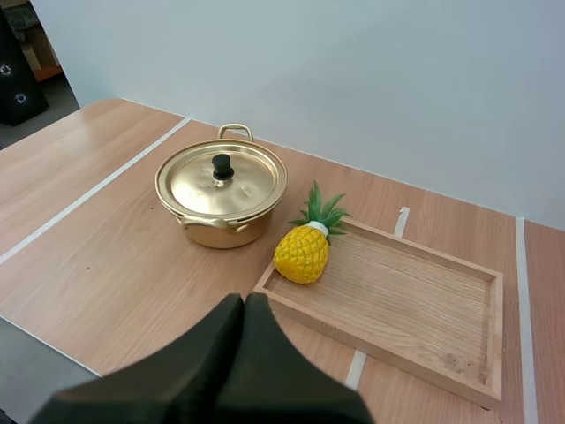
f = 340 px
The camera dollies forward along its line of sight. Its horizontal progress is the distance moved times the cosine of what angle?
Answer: roughly 44°
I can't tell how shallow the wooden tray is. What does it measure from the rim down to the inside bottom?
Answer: roughly 16 millimetres
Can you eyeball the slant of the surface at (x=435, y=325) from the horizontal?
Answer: roughly 0°
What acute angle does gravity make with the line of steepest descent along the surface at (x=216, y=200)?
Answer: roughly 86°
